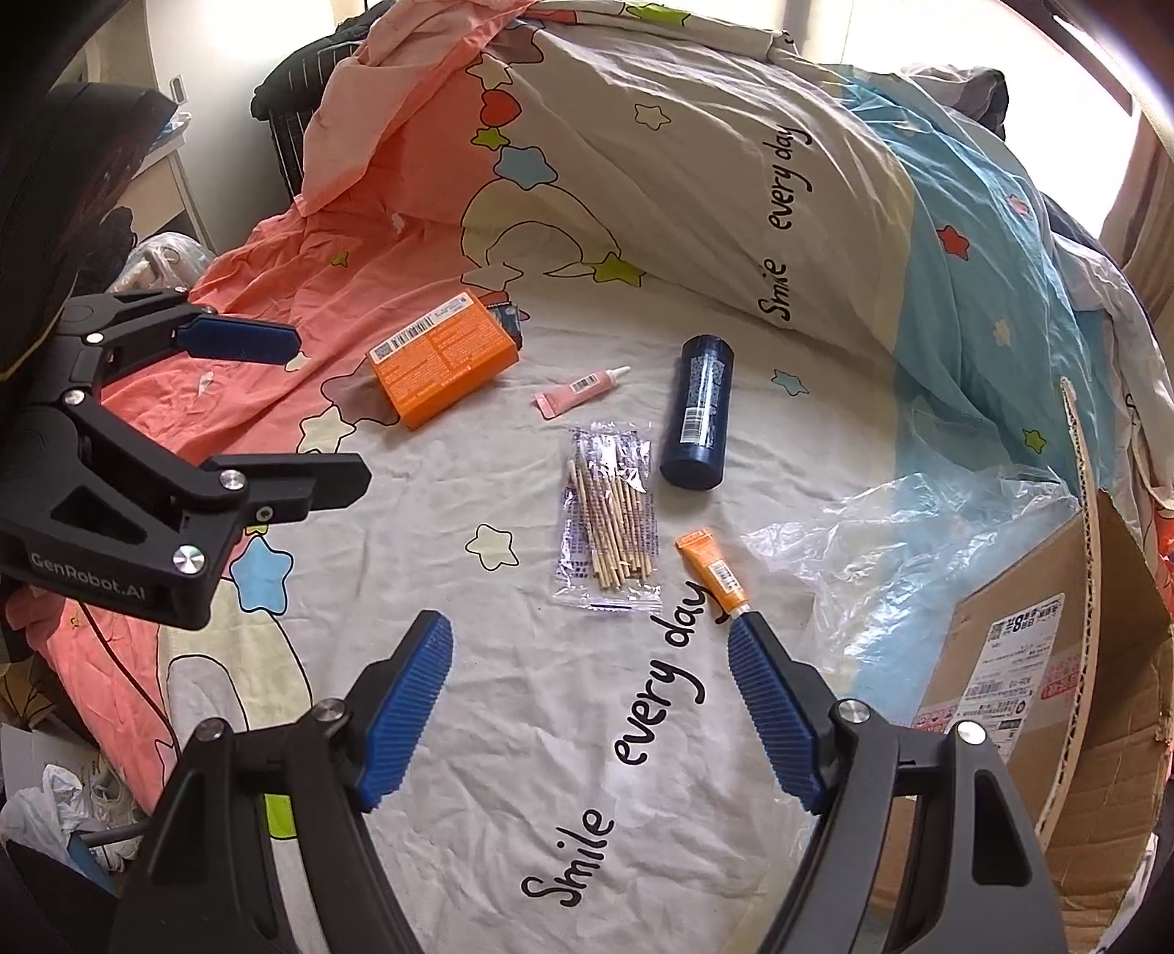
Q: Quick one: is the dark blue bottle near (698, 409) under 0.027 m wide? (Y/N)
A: N
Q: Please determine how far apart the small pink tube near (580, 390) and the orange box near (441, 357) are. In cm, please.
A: Somewhere around 10.7 cm.
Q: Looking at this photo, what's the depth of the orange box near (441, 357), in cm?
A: I'd estimate 30.9 cm.
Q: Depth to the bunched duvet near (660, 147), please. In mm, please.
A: It's about 307 mm away.
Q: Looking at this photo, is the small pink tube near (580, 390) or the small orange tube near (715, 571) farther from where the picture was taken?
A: The small pink tube is further.
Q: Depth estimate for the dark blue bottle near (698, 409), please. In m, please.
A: The camera is 0.298 m from the dark blue bottle near (698, 409).
